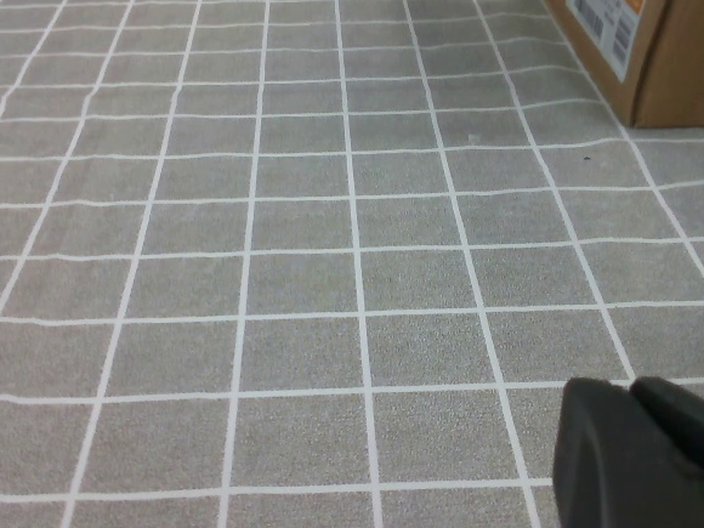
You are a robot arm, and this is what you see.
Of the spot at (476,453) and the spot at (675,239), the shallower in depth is the spot at (476,453).
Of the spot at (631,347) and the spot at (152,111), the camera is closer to the spot at (631,347).
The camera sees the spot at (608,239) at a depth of 33.0 cm.
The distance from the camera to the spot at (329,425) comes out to 25.6 cm.
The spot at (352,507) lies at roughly 23.3 cm from the camera.
